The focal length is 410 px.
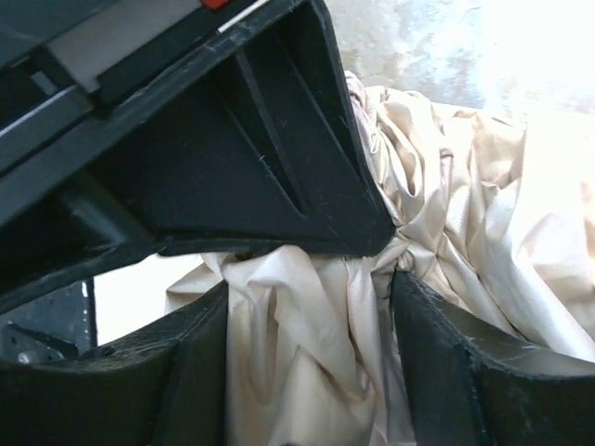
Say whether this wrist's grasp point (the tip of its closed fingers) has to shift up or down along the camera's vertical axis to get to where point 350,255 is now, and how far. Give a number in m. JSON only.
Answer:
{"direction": "up", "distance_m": 0.018}

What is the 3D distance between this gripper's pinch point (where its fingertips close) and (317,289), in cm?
4.1

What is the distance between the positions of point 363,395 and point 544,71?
0.118 meters

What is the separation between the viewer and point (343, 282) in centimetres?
12.1

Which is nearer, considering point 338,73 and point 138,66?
point 138,66

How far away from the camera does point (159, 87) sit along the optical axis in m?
0.072

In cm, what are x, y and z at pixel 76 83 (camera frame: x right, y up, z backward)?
(-3.4, 2.2, -6.5)

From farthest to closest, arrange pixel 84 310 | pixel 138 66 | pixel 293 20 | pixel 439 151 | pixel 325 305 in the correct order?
pixel 84 310 → pixel 439 151 → pixel 325 305 → pixel 293 20 → pixel 138 66

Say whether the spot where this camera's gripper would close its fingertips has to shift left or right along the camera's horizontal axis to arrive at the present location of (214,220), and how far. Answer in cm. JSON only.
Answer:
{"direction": "left", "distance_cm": 2.8}

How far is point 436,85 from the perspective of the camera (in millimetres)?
143

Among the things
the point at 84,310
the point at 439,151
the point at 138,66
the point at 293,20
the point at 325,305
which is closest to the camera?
the point at 138,66

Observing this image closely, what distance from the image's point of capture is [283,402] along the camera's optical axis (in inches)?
4.38

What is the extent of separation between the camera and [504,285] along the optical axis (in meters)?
0.116

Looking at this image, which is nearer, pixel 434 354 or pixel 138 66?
pixel 138 66

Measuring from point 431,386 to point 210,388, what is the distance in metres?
0.052

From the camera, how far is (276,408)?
0.374 feet

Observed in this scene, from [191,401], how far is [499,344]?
6.5 cm

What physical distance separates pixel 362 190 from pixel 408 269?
0.038m

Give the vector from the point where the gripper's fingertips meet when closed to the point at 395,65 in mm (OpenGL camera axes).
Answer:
(28, 87, -1)

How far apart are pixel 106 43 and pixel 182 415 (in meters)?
0.067

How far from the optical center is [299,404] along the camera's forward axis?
10.7cm

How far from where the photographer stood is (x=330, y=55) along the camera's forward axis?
92 mm

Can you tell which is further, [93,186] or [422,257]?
[422,257]

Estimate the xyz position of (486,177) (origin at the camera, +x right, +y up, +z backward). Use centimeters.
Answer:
(6.4, 1.5, -13.1)

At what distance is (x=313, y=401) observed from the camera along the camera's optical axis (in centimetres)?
10.8

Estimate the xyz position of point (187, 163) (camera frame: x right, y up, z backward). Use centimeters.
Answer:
(-2.3, 1.2, -8.8)
